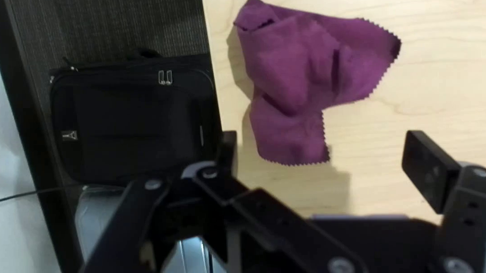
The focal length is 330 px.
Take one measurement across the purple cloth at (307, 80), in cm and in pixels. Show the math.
Real size ≈ 10.9 cm
Opposite edges: (290, 164), (321, 15)
Size in the image = √((321 − 290)² + (164 − 15)²) = 152 px
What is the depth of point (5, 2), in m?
1.008
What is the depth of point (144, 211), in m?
0.096
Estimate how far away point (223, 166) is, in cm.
12.5
